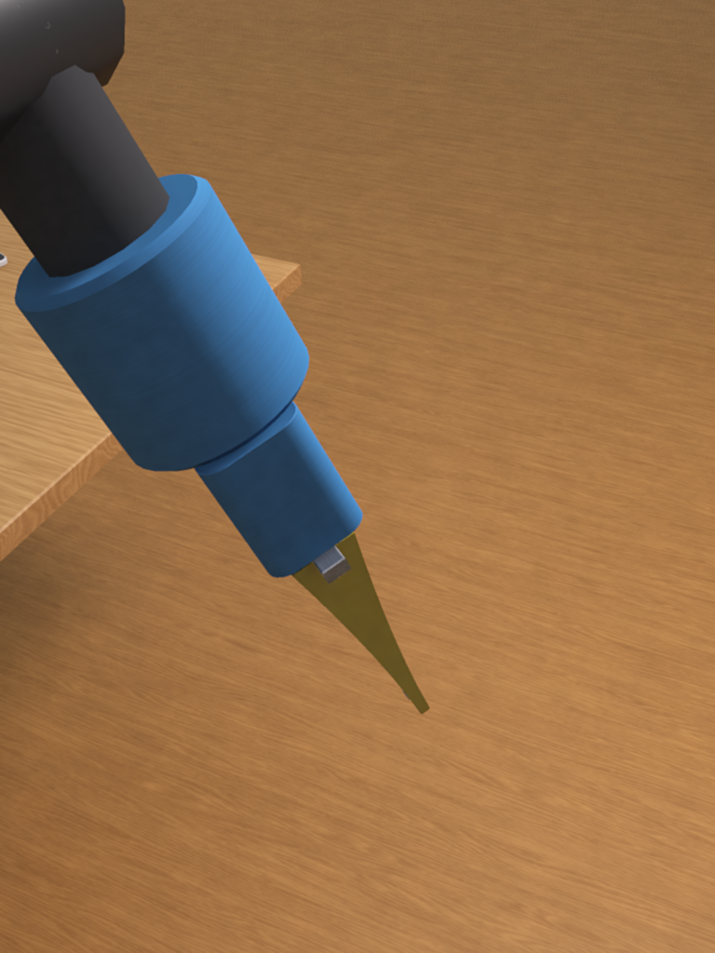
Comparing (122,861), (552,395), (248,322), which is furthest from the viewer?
(552,395)

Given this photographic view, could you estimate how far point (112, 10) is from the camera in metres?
0.333

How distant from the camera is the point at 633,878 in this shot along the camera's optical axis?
4.871ft

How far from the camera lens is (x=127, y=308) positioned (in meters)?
0.340

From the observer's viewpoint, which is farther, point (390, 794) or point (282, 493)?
point (390, 794)

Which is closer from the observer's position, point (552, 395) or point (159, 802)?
point (159, 802)

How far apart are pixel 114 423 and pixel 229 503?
1.81 inches

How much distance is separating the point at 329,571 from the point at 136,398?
0.294ft

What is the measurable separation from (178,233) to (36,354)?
917 millimetres

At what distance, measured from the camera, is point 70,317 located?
0.343 metres

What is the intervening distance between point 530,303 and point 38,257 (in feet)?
7.876

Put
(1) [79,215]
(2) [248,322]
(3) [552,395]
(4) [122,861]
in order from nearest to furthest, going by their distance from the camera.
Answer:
(1) [79,215]
(2) [248,322]
(4) [122,861]
(3) [552,395]

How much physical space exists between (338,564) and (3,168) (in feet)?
0.544

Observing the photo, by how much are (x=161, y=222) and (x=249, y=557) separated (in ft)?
5.487

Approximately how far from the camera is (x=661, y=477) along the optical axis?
214.2 cm

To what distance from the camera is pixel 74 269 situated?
1.139 feet

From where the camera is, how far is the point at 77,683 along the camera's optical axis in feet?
5.841

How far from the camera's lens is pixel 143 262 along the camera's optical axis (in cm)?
33.6

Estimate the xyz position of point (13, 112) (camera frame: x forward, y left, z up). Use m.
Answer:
(0.312, 0.094, 0.100)

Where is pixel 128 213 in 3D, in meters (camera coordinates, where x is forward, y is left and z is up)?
(0.342, 0.069, 0.079)

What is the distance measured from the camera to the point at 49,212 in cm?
33.5

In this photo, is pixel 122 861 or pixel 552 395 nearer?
pixel 122 861

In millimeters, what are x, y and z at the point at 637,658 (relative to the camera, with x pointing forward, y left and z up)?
(1786, -440, -286)
